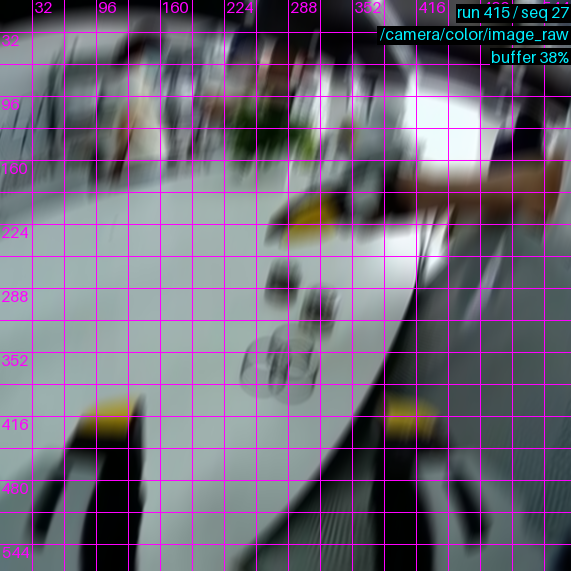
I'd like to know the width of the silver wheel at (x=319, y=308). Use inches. 1.5 inches
